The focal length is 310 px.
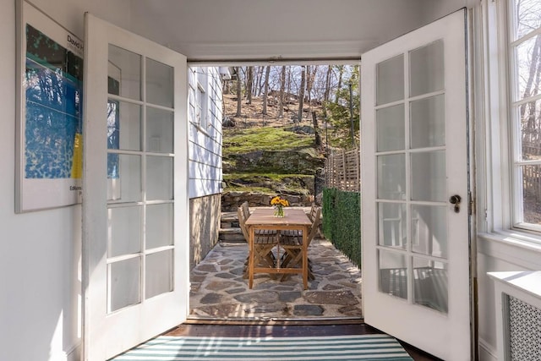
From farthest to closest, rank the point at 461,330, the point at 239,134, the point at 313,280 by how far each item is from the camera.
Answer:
the point at 239,134 > the point at 313,280 > the point at 461,330

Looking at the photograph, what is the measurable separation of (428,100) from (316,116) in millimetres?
12489

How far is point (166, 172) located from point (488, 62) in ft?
8.33

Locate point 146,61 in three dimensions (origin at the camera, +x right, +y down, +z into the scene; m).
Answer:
(-1.00, -0.96, 2.52)

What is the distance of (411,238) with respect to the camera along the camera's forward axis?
2.42 m

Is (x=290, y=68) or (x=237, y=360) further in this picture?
(x=290, y=68)

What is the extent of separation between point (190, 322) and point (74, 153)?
1.73 meters

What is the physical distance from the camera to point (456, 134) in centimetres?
216

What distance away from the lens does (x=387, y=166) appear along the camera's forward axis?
2.58m

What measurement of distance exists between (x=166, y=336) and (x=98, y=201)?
1.25 metres

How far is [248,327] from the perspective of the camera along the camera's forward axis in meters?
2.77

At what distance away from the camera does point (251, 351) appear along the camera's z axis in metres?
2.39

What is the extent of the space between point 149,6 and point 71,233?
2.08 metres

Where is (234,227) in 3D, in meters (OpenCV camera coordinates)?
(-0.82, 1.09, 7.15)

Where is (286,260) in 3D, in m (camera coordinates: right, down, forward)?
(0.22, 1.10, 4.29)

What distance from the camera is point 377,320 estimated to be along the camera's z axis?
2627 millimetres

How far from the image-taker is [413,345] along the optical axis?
7.78 feet

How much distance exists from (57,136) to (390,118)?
7.97 feet

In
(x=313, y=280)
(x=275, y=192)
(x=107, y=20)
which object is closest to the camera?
(x=107, y=20)

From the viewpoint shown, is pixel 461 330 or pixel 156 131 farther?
pixel 156 131

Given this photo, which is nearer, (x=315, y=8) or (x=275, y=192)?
(x=315, y=8)

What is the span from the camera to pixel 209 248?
5875mm

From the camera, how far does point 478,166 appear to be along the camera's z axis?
86.4 inches
